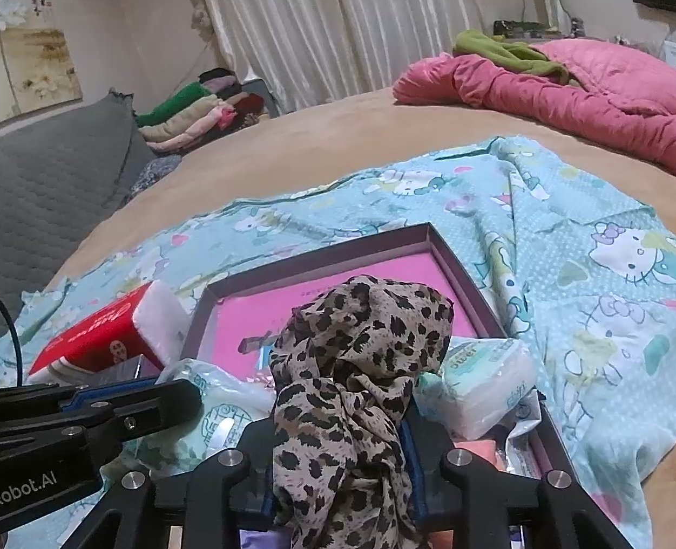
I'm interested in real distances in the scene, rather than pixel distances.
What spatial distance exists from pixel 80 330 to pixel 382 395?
28.9 cm

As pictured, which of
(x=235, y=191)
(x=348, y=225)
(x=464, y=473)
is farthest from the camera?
(x=235, y=191)

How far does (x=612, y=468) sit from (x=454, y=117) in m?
0.81

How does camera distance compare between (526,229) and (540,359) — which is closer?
(540,359)

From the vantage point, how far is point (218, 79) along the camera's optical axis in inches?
80.54

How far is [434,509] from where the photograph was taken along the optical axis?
0.187 feet

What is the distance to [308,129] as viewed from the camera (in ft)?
3.35

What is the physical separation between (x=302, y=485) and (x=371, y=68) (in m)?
2.94

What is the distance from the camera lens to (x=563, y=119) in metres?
0.50

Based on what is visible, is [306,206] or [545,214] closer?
[545,214]

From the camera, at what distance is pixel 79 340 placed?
0.22 m

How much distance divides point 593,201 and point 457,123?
1.554 ft

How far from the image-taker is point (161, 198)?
0.90m

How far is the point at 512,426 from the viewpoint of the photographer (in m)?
0.13

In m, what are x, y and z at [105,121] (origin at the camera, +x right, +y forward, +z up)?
(-1.175, 1.255, 0.812)

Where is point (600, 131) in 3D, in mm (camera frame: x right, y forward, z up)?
(465, 423, 275)

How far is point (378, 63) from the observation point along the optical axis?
2.38 metres

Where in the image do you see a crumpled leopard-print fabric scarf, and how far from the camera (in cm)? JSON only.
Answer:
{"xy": [355, 370], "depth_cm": 9.9}
